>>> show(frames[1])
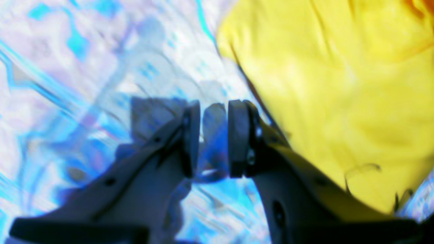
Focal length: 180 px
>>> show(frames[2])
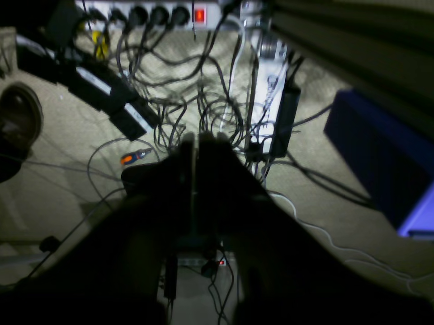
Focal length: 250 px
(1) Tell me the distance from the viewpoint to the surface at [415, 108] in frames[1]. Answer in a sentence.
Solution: The surface at [415, 108] in frames[1] sits 17 centimeters from the camera.
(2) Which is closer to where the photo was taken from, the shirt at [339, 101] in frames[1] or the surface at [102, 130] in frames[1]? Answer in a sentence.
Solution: Between the shirt at [339, 101] in frames[1] and the surface at [102, 130] in frames[1], the one more in the foreground is the surface at [102, 130] in frames[1].
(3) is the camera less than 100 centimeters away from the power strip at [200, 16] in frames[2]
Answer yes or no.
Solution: Yes.
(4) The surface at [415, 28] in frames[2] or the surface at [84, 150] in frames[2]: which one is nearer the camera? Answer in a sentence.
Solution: Weighing the surface at [415, 28] in frames[2] against the surface at [84, 150] in frames[2] for camera distance, the nearer is the surface at [415, 28] in frames[2].
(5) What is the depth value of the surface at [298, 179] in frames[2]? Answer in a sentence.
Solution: Relative to the camera, the surface at [298, 179] in frames[2] sits at a depth of 101 centimeters.
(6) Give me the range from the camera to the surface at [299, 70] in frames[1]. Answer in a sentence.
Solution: Measured from the camera, the surface at [299, 70] in frames[1] is 15 centimeters away.
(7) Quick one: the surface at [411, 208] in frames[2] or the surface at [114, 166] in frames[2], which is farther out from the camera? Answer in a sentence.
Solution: Given the surface at [114, 166] in frames[2] and the surface at [411, 208] in frames[2], the farther one from the lens is the surface at [114, 166] in frames[2].
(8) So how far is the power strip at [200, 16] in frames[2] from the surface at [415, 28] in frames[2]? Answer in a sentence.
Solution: Between the power strip at [200, 16] in frames[2] and the surface at [415, 28] in frames[2], the distance is 46 centimeters.
